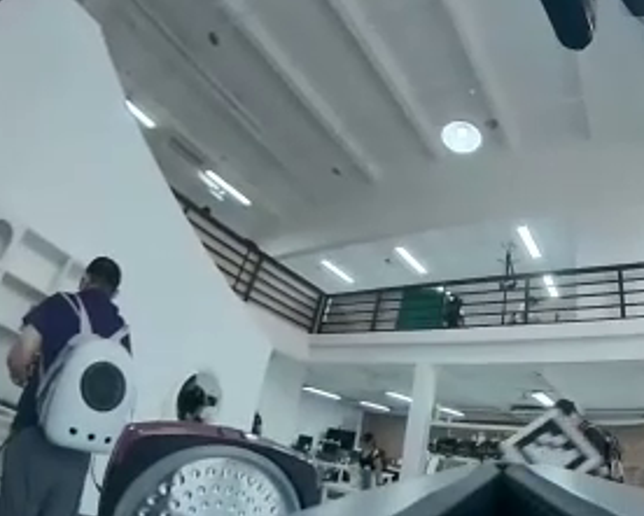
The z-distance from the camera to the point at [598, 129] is 166.4 inches.
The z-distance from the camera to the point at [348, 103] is 248.8 inches.
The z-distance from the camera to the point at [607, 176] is 160.8 inches.
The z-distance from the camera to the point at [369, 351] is 210.3 inches.
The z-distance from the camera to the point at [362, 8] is 187.2 inches.
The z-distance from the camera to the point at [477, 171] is 232.6 inches.
